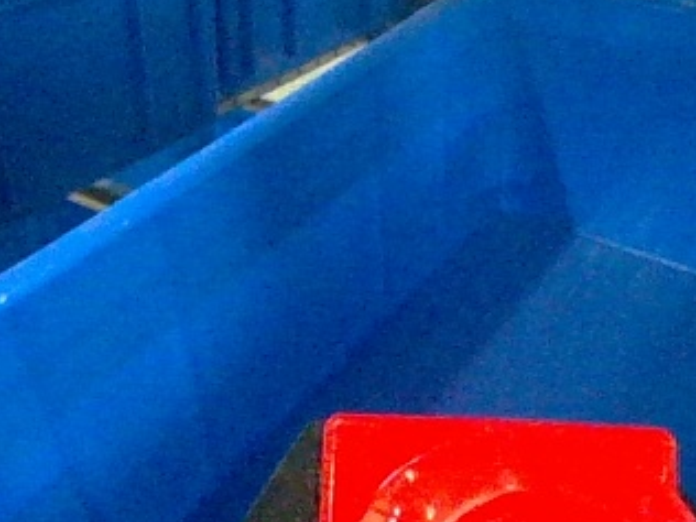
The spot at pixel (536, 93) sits 0.519 m from the camera.
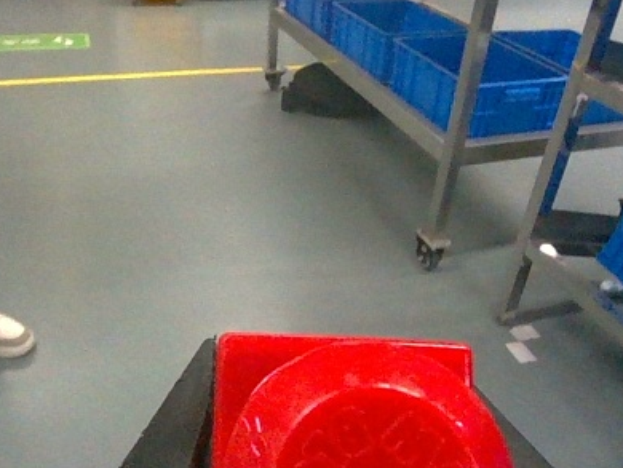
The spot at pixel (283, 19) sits 2.687 m from the camera.
